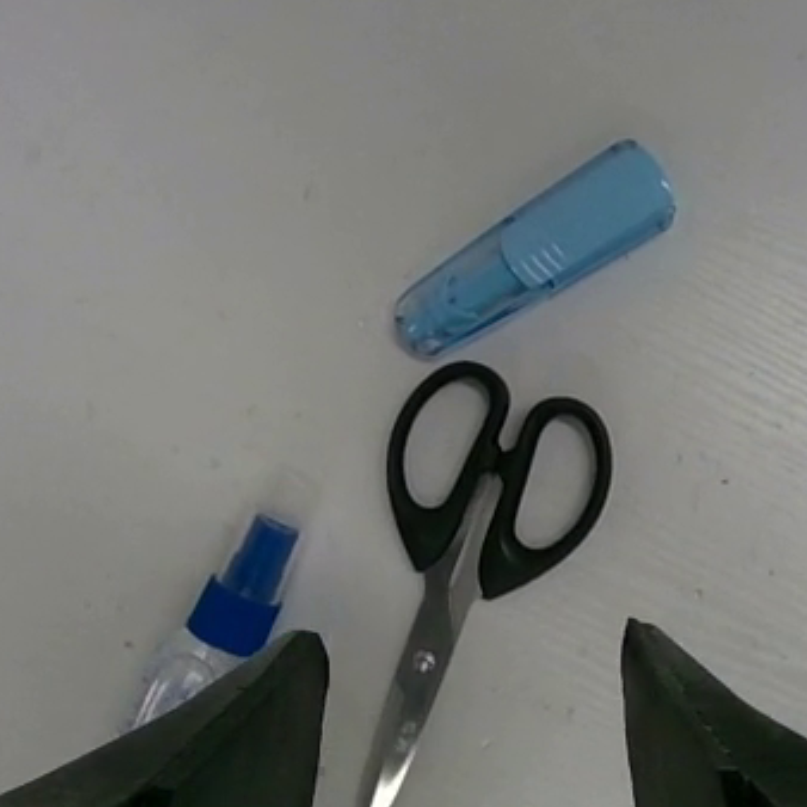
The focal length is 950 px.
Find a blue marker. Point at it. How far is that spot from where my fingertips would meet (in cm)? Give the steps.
Where the fingertips would meet: pixel (473, 647), depth ≈ 14.9 cm
Blue marker: pixel (614, 201), depth ≈ 25.7 cm
Forward = object depth - fingertip depth = 25.7 - 14.9 = 10.8 cm
Right of the fingertips ≈ 3.5 cm
Down from the fingertips ≈ -10.7 cm
Straight-line distance = sqrt(forward^2 + right^2 + down^2) = sqrt(10.8^2 + 3.5^2 + (-10.7)^2) = 15.6 cm
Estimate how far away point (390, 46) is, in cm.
27.4
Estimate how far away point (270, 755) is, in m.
0.12
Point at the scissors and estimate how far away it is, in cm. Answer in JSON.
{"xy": [461, 567], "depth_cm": 27.5}
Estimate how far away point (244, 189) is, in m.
0.28
